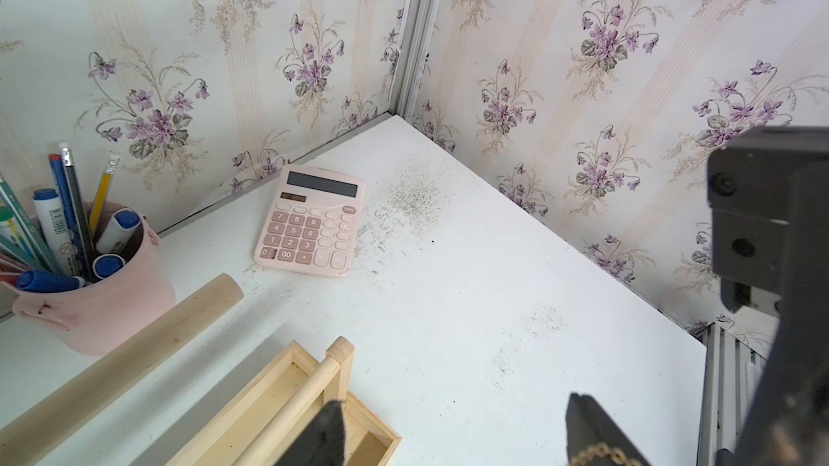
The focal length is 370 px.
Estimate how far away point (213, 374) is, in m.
0.382
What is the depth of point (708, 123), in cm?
53.7
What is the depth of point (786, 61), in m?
0.463
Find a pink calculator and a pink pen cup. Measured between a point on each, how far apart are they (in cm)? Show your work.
Pink calculator: at (307, 237), depth ≈ 49.4 cm
Pink pen cup: at (100, 312), depth ≈ 31.7 cm
Offset across the image ≈ 11.5 cm
Depth offset = 49.4 − 31.7 = 17.7 cm
Distance = √(offset across the image² + depth offset²) = √(11.5² + 17.7²) = 21.1 cm
